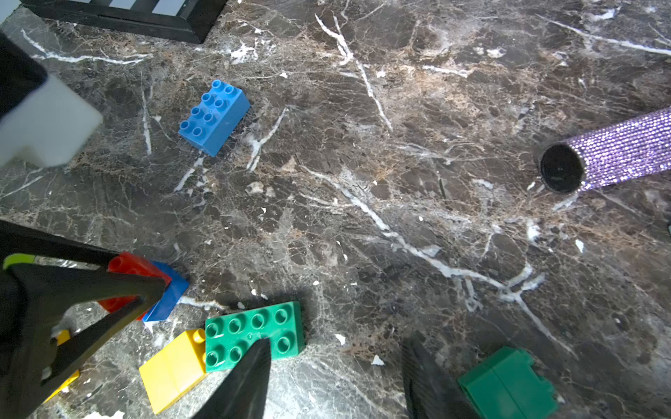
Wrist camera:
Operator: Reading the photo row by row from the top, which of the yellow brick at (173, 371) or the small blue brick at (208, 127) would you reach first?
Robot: The small blue brick.
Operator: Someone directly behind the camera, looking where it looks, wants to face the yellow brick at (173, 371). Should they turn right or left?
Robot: Left.
